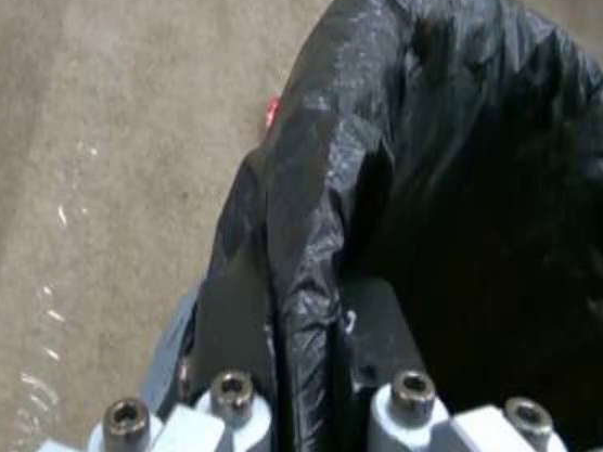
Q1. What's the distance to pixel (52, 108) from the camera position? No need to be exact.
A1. 664 mm

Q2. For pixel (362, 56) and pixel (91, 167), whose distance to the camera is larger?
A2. pixel (91, 167)

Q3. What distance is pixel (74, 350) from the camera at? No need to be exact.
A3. 529 mm

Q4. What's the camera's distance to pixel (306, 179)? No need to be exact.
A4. 125 mm

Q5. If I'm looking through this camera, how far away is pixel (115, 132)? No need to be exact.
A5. 685 mm

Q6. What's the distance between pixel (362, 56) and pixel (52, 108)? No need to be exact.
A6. 621 mm

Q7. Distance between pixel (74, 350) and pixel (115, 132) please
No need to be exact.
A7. 246 mm

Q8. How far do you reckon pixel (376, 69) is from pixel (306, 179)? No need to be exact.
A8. 40 mm

